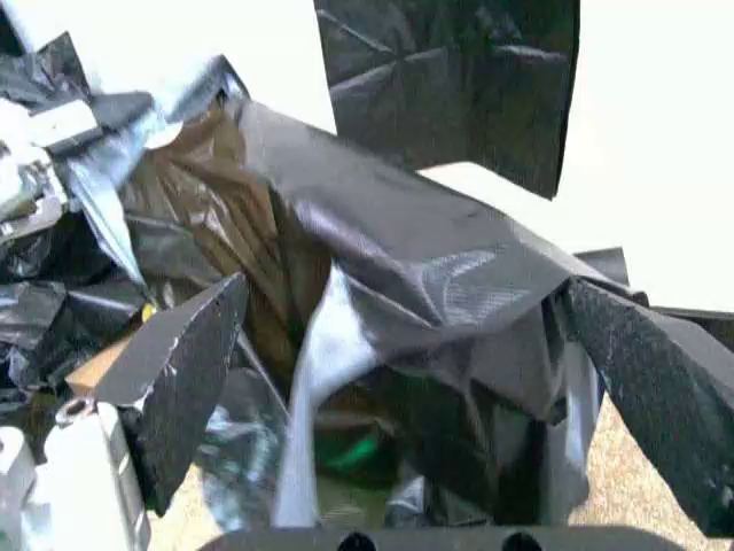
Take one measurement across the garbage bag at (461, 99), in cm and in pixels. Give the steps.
Actual size: about 26.3 cm
Edge pixels: (332, 99), (570, 99)
Size in the image = 570 - 332 = 238 px
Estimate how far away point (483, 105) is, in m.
0.446
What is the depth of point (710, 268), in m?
0.453
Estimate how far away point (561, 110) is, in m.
0.381
